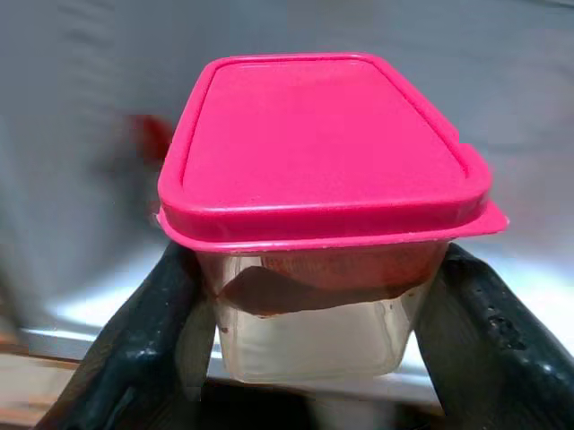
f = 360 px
How far away from the viewer does the pink-lidded container at (x=324, y=206) sit, in centimeters? No need to be exact. Write numbers in words. Six centimetres.
Can you tell how far the surface at (x=402, y=239) is from the camera, in centimeters? No need to be exact. Write numbers in words. Six centimetres.
How far is the surface at (x=272, y=212) from where the picture was taken, in centimeters? No need to be exact. Write numbers in words. Six centimetres.
I need to know which is nearer the camera, the surface at (x=205, y=136) or the surface at (x=53, y=216). The surface at (x=205, y=136).
Pick the farther one: the surface at (x=55, y=235) or the surface at (x=300, y=279). The surface at (x=55, y=235).
